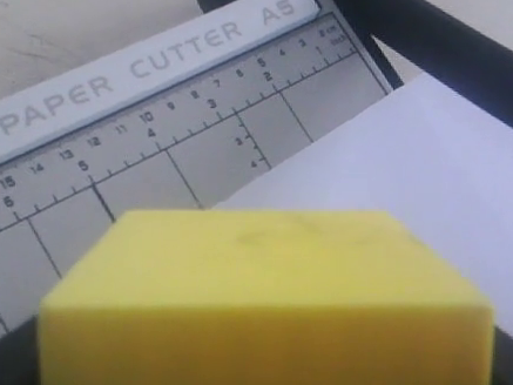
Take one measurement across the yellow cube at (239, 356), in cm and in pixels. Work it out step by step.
Physical size ≈ 6.4 cm
Endpoints: (40, 356), (491, 356)
Size in pixels = 491 − 40 = 451 px
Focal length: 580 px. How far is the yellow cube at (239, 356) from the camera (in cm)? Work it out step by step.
Distance from the camera = focal length × physical size / size in pixels = 580 × 6.4 / 451 = 8.2 cm
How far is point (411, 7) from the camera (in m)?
0.212
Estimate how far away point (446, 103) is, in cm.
23.7
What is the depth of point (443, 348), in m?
0.082
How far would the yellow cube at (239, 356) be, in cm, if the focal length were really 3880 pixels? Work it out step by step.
Distance from the camera = focal length × physical size / size in pixels = 3880 × 6.4 / 451 = 55.1 cm
